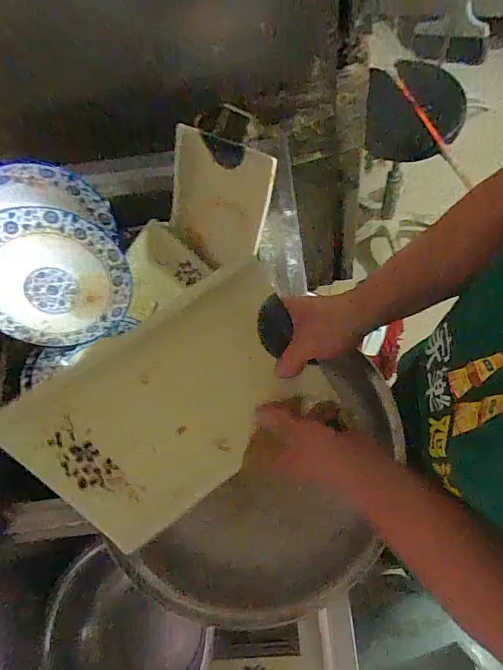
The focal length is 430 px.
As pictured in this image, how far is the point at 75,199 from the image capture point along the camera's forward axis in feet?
2.543

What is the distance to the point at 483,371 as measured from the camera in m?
0.306

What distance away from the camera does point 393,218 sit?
1.577 meters

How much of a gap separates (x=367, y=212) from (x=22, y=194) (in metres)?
1.136

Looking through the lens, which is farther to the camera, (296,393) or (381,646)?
(381,646)

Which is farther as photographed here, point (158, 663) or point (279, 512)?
point (158, 663)

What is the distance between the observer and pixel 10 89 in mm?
898

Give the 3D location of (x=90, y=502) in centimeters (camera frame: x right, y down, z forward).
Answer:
(-15.9, 17.1, 43.6)

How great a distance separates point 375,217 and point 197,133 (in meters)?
1.007

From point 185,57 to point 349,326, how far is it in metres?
0.668

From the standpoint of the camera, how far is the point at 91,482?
0.436m

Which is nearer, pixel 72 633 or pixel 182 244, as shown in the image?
pixel 72 633

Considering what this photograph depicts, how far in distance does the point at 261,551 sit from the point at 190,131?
0.628m

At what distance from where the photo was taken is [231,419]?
1.519 feet

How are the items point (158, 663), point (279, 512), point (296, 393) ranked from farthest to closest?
1. point (158, 663)
2. point (279, 512)
3. point (296, 393)

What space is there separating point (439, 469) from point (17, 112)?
998mm

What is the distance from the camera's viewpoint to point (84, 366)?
41.2cm

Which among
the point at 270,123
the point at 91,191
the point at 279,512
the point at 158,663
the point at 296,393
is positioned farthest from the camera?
the point at 270,123

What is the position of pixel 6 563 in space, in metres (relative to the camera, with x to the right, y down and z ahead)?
(-0.355, 0.339, 0.642)

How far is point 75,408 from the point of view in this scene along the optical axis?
421 mm

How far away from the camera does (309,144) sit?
945 millimetres

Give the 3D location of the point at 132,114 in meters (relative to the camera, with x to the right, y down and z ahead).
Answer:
(-0.225, -0.426, 0.956)

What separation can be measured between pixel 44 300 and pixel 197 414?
451 mm
